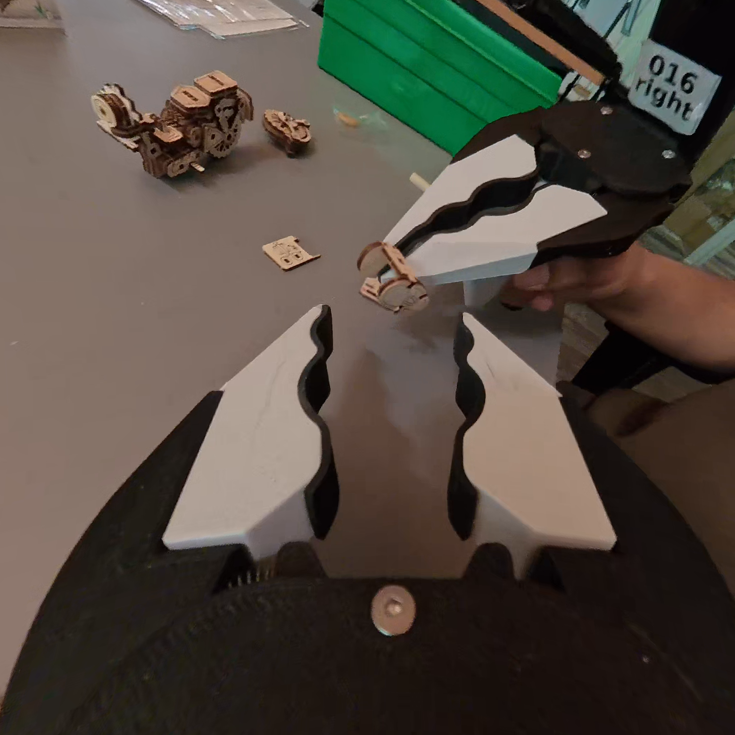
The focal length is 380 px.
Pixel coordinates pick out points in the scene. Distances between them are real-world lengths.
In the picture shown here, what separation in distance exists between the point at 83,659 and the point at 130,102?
0.232m

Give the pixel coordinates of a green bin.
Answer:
(417, 50)

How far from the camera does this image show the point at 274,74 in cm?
38.8

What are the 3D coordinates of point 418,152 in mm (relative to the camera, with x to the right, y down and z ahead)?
(63, -247, 419)

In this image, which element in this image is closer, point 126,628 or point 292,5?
point 126,628

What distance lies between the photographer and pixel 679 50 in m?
0.143

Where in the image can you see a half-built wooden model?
(177, 124)

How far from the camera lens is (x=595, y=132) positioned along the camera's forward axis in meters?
0.172

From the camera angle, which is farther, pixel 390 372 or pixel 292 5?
pixel 292 5

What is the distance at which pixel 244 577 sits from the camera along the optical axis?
0.065 m

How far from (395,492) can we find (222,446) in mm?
116

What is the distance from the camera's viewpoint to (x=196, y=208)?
0.240 m

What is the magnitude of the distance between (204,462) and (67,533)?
9.1 centimetres

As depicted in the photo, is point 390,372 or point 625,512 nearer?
point 625,512

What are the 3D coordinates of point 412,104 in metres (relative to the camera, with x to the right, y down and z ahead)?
(0.057, -0.310, 0.429)

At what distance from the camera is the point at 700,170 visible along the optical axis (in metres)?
3.145

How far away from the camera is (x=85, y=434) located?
0.500 feet

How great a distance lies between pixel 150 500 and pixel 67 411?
0.109 m

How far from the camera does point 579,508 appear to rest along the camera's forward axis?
2.56 inches
